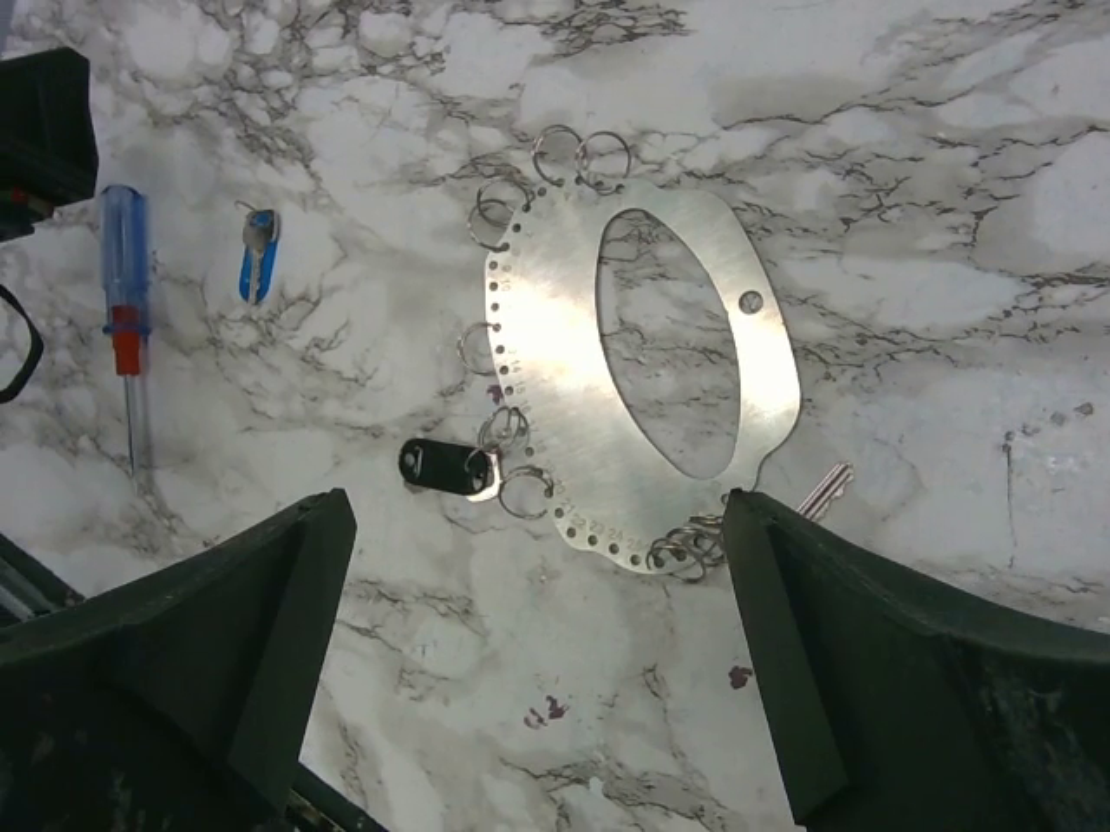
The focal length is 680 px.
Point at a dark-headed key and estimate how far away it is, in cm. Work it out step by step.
Pixel: (448, 465)
Edges: (447, 493), (454, 445)
Apparent size = √((454 - 447)² + (493 - 445)²) = 49 px
Real size ≈ 2.2 cm
Distance from the camera = focal length · real size / apparent size = 680 · 2.2 / 49 = 30.5 cm
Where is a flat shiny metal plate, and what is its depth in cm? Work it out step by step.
Pixel: (651, 338)
Edges: (593, 193), (691, 513)
Apparent size = √((691 - 593)² + (513 - 193)²) = 335 px
Real size ≈ 14.0 cm
Distance from the camera = focal length · real size / apparent size = 680 · 14.0 / 335 = 28.4 cm
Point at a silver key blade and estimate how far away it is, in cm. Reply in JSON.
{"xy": [828, 491], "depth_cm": 24.1}
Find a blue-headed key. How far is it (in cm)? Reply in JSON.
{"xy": [257, 259], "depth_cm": 37.6}
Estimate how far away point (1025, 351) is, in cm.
21.9
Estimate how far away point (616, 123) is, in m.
0.288
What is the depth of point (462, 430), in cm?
31.0
